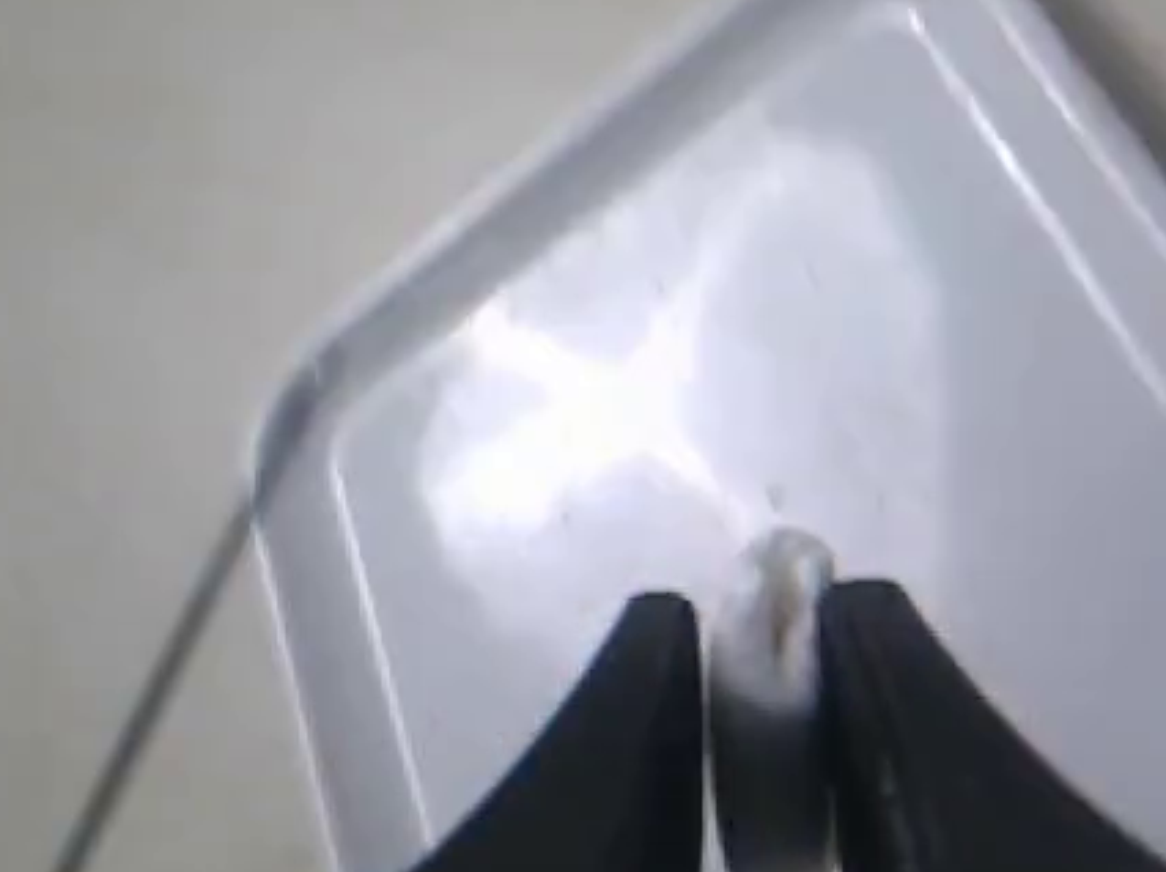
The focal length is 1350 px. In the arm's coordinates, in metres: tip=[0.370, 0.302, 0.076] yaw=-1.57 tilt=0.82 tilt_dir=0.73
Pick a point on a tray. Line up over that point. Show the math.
Tray: at (854, 278)
Spot straight below the gripper: (1094, 684)
Gap right in the image ≈ -0.039 m
Gap up in the image ≈ 0.063 m
Image right, in the arm's axes = (cos(yaw), sin(yaw)) = (cos(-1.57), sin(-1.57)) = (0.001, -1.000)
Image up, in the arm's axes = (-sin(yaw), cos(yaw)) = (1.000, 0.001)
Move = gap right × image right + gap up × image up = -0.039 × (0.001, -1.000) + 0.063 × (1.000, 0.001) = (0.063, 0.039) m
Goal = tip + move = (0.370, 0.302) + (0.063, 0.039) = (0.433, 0.341) m
Distance to move = √(0.063² + 0.039²) = 0.074 m
Lined up before the move (within 0.02 m)? 0.074 ≥ 0.02, so no
